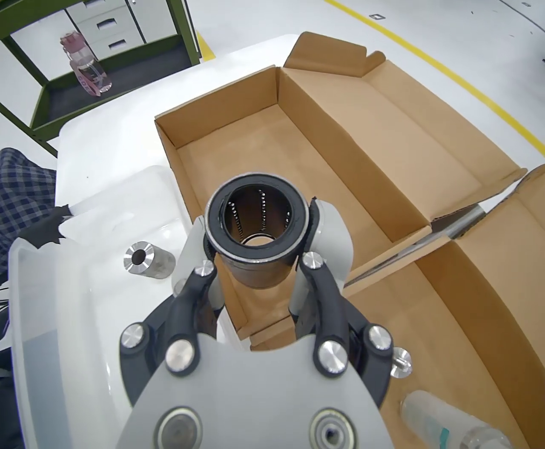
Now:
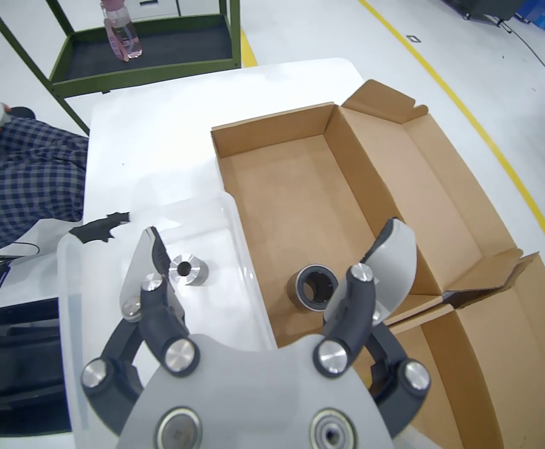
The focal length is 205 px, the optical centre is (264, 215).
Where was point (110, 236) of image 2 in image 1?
[60, 236]
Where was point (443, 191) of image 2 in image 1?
[420, 130]
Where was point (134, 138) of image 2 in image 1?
[96, 152]
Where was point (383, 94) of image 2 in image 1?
[326, 46]
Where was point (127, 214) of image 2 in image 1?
[66, 207]
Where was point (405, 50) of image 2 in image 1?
[369, 28]
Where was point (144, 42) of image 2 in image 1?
[113, 76]
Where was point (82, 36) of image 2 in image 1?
[56, 83]
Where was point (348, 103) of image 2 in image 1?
[289, 62]
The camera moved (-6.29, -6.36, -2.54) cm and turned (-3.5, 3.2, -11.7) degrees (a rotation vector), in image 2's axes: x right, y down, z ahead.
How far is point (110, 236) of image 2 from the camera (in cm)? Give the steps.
Match in image 1: (60, 236)
Lens distortion: too large to triangulate
Depth by eye ~ 23.5 cm
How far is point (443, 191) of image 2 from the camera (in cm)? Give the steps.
Match in image 1: (420, 130)
Lens distortion: too large to triangulate
Depth by eye ~ 35.5 cm
